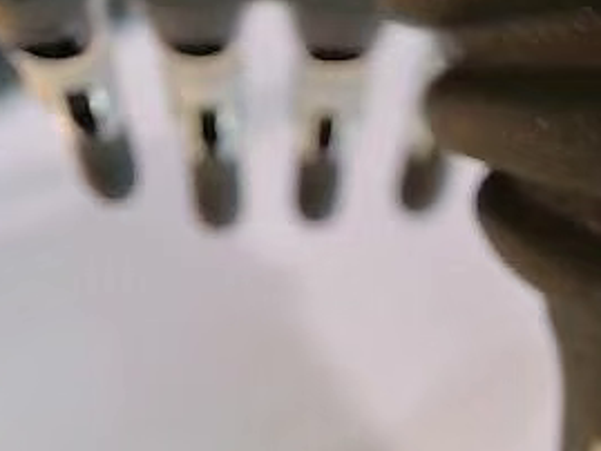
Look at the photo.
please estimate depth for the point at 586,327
about 77mm
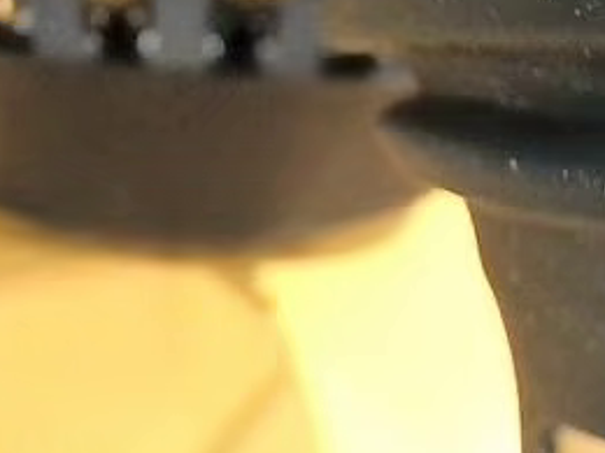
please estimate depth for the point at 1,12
about 126mm
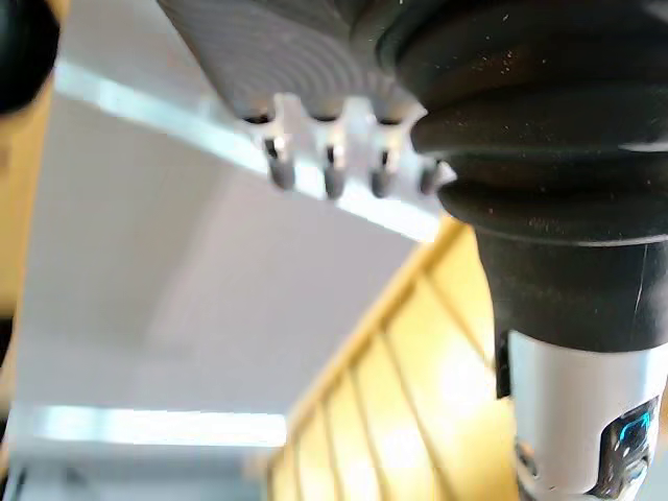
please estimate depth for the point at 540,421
about 85mm
